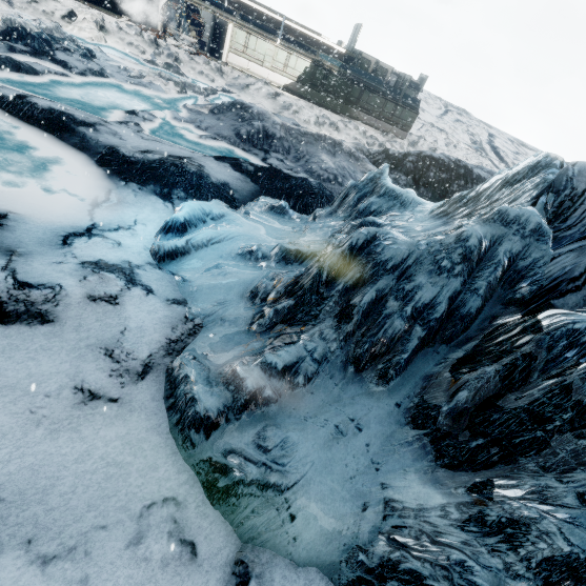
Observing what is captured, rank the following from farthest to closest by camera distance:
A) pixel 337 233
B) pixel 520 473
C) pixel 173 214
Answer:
pixel 173 214, pixel 337 233, pixel 520 473

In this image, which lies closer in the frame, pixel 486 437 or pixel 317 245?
pixel 486 437

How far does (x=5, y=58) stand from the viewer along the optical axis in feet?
45.5

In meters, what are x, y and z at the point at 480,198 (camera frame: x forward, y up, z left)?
(6.91, 1.91, -3.81)

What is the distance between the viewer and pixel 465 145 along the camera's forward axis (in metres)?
44.3

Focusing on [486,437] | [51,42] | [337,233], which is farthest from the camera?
[51,42]

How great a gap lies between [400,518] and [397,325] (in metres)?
2.36

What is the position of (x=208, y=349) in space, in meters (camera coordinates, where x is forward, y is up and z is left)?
(6.01, -1.03, 1.51)

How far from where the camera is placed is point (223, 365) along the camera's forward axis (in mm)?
5565

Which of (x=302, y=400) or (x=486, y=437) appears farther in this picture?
(x=302, y=400)

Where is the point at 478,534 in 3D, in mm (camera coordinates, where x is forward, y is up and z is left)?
(3193, -2389, -1827)

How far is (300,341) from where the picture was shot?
16.9 ft

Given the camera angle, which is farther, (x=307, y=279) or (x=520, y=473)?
(x=307, y=279)

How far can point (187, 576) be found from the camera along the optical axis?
375 centimetres

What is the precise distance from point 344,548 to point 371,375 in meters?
2.12

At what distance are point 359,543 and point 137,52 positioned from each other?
31.1 metres

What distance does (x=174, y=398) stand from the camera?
521 cm

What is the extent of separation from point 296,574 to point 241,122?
19.3m

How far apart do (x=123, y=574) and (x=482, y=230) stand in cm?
640

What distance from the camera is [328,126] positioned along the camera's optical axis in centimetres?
2895

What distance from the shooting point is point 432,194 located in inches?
906

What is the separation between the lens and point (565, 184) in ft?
18.4

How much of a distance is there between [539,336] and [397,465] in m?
2.27
